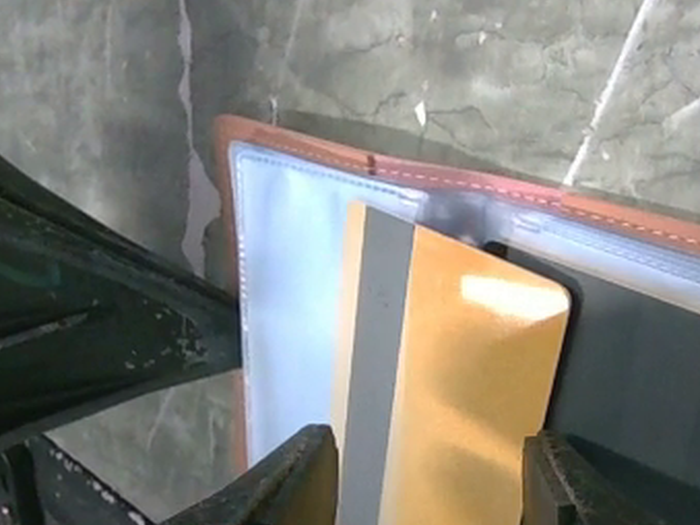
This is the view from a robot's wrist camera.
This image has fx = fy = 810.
Is point (560, 106) nearer the camera than point (93, 143) is? yes
Is point (480, 443) nearer the camera than point (193, 323) is? yes
Is point (698, 323) nearer the camera than point (403, 360) is? yes
How far do you reckon point (93, 143) is from point (403, 360) (cm)? 14.9 cm
Find the distance between point (645, 174) and the camera. Use cm. 13.2 cm
Calculate the distance from point (193, 323) to point (698, 323). Use cm. 12.5 cm
